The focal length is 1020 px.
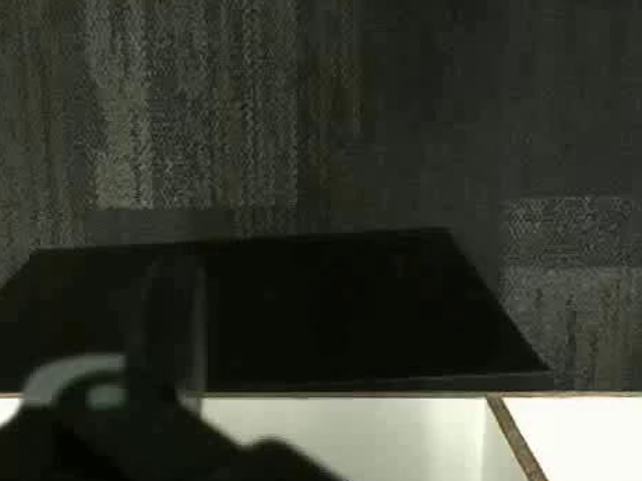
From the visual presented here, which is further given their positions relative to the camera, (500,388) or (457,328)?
(457,328)

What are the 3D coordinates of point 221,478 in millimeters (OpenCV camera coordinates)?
(-9, 22, 92)

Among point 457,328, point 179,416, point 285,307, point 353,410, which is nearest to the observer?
point 179,416

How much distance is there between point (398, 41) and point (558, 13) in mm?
187

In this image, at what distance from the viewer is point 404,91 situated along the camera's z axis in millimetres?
1202

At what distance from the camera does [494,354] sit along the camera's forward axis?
825 mm

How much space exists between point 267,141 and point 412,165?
0.175 meters

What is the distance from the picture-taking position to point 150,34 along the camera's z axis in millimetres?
1175

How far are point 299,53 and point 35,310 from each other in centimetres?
42.7

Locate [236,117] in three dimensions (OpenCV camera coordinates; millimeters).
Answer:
(-100, -144, 1202)

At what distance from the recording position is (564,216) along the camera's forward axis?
1.249m

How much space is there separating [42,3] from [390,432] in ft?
2.242

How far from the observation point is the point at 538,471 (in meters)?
0.633

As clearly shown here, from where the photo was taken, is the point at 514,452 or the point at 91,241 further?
the point at 91,241

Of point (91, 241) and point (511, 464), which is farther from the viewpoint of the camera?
point (91, 241)

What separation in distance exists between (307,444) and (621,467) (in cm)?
23.9

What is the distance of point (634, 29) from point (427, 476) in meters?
0.661

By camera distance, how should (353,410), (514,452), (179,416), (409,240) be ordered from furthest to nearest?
(409,240) → (353,410) → (514,452) → (179,416)

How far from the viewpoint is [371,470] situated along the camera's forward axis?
77.2 cm

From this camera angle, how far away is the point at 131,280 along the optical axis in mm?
1083

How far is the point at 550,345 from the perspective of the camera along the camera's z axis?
1.289m

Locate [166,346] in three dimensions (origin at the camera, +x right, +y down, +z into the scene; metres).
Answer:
(-0.019, 0.013, 0.127)

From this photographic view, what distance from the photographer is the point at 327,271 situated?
3.559 feet
